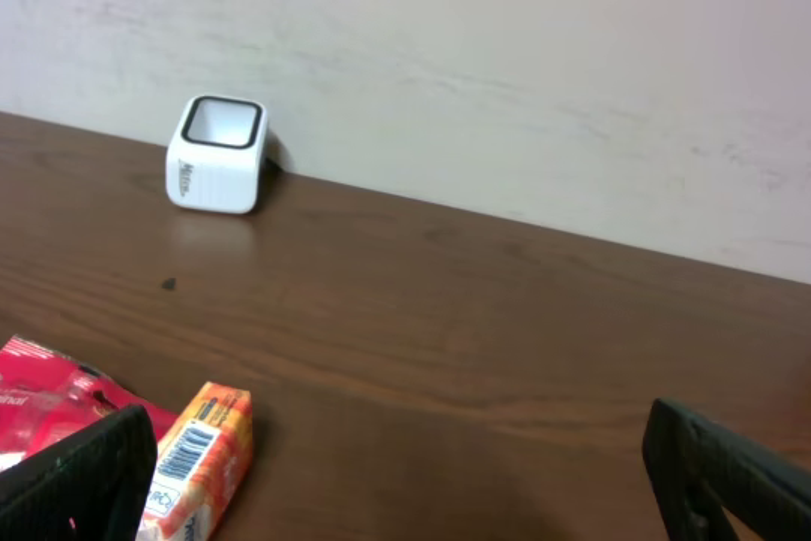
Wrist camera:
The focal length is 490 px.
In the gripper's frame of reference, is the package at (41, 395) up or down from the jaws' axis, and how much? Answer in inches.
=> down 3.2
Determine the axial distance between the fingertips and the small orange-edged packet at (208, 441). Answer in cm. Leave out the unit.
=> 9.1
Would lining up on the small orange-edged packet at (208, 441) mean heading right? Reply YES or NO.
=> NO
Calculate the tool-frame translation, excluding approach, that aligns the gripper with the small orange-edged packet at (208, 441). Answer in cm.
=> left 8.2 and down 8.7
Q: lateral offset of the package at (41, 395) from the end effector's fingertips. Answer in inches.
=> left 6.7
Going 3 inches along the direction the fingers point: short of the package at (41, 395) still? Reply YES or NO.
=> YES
